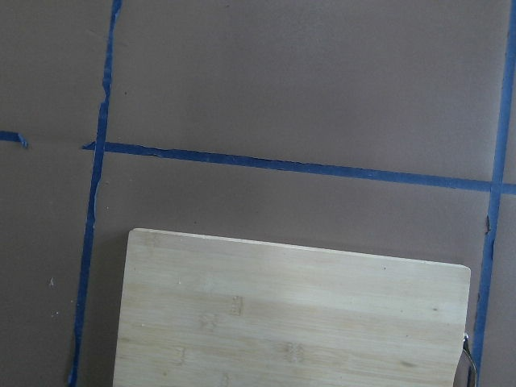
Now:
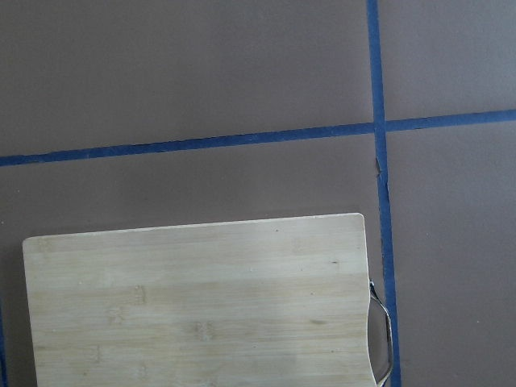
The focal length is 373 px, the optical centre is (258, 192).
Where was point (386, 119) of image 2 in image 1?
[503, 182]
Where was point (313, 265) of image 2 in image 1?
[413, 308]
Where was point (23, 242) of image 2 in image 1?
[130, 232]
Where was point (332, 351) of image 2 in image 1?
out of view
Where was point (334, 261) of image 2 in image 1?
[435, 308]
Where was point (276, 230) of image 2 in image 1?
[384, 268]
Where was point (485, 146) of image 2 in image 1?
out of view
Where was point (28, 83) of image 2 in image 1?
[163, 78]
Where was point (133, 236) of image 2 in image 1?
[241, 247]
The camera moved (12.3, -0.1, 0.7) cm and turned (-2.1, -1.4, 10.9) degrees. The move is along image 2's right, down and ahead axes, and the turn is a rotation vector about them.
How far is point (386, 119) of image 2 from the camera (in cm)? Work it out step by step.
In image 1: (503, 182)
Lens distortion: small
Without the rotation = (503, 182) rotated by (2.1, 1.4, -10.9) degrees = (509, 120)
Shift in x = 509 - 386 = 123 px
Pixels from centre = 509 - 258 = 251 px
Depth = (focal length * move right - pixels from centre * move ahead) / shift = (373 * 12.3 - 251 * 0.7) / 123 = (4587.9 - 175.7) / 123 = 4412.2 / 123 = 35.9 cm
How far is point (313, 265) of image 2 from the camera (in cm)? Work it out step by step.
In image 1: (413, 308)
Lens distortion: small
Without the rotation = (413, 308) rotated by (2.1, 1.4, -10.9) degrees = (440, 262)
Shift in x = 440 - 313 = 127 px
Pixels from centre = 440 - 258 = 182 px
Depth = (focal length * move right - pixels from centre * move ahead) / shift = (373 * 12.3 - 182 * 0.7) / 127 = (4587.9 - 127.4) / 127 = 4460.5 / 127 = 35.1 cm
